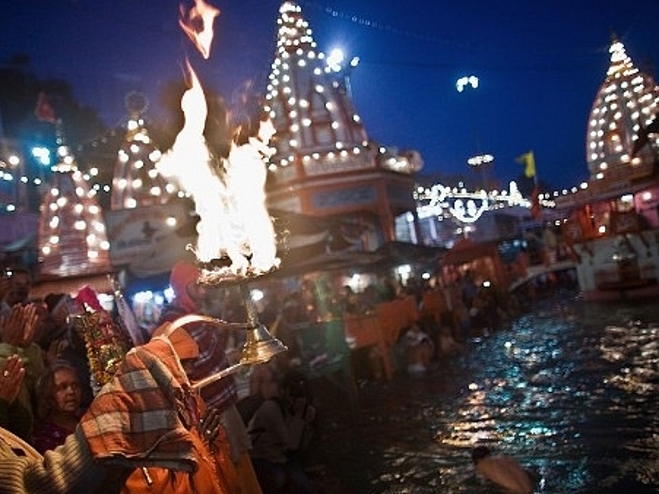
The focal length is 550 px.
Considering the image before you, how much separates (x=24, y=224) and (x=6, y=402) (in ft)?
89.7

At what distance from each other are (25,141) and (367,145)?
2491 cm

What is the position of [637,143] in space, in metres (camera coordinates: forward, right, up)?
(19.96, 10.86, 3.64)

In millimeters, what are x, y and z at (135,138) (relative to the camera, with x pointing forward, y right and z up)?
(27764, -10101, 5659)

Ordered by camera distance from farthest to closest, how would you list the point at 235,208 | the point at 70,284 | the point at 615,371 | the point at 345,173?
1. the point at 345,173
2. the point at 70,284
3. the point at 615,371
4. the point at 235,208

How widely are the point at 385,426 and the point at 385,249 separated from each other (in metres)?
11.2

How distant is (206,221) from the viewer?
3.63m

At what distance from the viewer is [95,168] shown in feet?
118

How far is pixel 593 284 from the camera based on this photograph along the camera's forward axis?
25.0 metres

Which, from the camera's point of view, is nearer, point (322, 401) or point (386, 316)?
point (322, 401)

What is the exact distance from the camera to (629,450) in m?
6.69

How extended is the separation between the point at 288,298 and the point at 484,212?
35.5 m

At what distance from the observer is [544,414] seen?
28.7 feet

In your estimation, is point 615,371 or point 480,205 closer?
point 615,371

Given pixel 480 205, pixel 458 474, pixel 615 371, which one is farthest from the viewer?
pixel 480 205

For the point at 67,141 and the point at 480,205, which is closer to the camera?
the point at 67,141

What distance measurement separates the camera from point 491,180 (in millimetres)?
69419

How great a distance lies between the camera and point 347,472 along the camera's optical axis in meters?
7.47

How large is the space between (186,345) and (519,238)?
51545 mm

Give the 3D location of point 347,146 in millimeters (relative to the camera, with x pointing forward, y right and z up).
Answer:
(27337, 856, 5002)

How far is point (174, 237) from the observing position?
14.0m

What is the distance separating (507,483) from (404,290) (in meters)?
16.5

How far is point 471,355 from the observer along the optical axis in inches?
615
